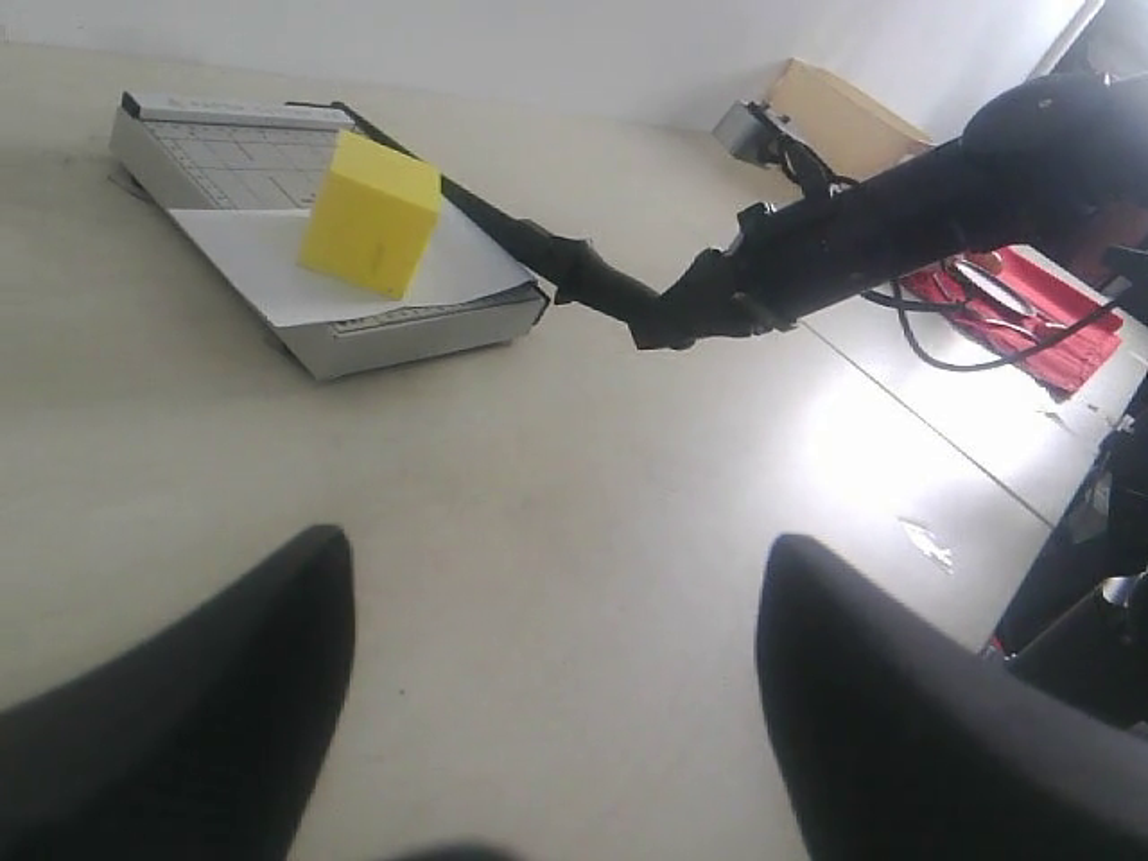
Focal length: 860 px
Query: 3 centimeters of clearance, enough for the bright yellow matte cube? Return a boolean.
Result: false
